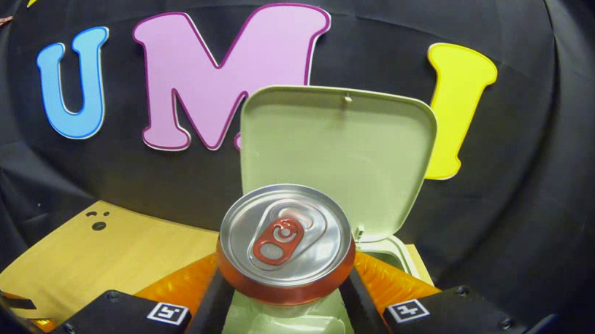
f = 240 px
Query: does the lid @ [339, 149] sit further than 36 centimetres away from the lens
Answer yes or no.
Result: no
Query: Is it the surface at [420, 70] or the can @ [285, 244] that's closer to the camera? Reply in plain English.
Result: Between the surface at [420, 70] and the can @ [285, 244], the one that comes first in depth is the can @ [285, 244].
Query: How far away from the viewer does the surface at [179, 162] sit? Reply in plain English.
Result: Measured from the camera, the surface at [179, 162] is 44.9 centimetres away.
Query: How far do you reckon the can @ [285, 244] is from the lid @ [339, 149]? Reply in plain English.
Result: A straight line from the can @ [285, 244] to the lid @ [339, 149] would be 14.8 centimetres long.
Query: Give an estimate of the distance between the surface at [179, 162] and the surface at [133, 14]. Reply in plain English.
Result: Going straight from the surface at [179, 162] to the surface at [133, 14] covers 36.7 centimetres.
